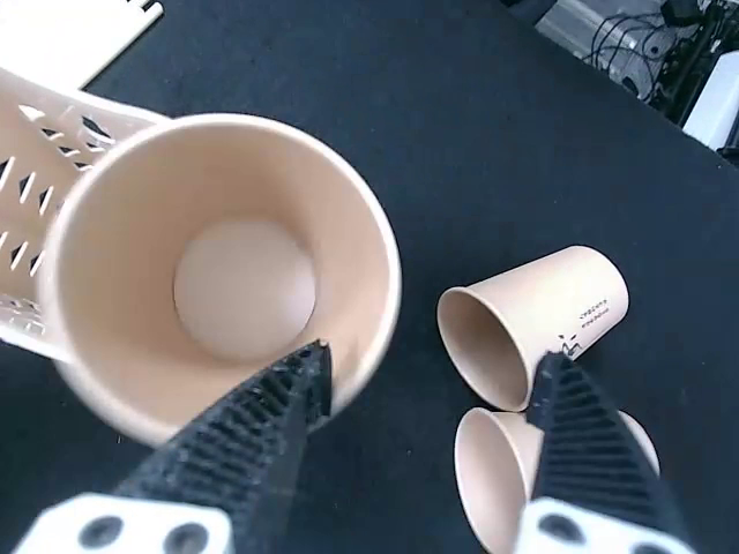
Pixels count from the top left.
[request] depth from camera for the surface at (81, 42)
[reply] Somewhere near 31.8 cm.
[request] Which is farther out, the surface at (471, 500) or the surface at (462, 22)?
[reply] the surface at (462, 22)
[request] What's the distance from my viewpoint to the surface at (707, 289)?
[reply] I'd say 35.2 cm.
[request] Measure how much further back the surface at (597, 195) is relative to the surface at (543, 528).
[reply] My estimate is 27.5 cm.
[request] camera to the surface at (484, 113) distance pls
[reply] Somewhere near 34.7 cm.
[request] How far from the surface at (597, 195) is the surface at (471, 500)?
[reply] Best guess: 21.0 cm.
